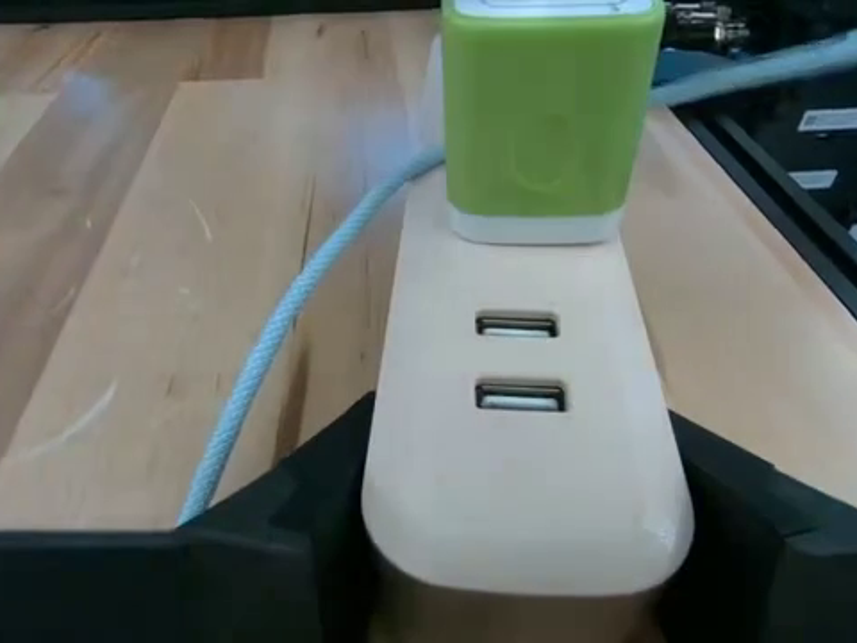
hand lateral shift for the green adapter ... Right: 0.3 inches.
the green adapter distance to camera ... 3.8 inches.
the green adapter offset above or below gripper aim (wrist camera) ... Up: 2.2 inches.
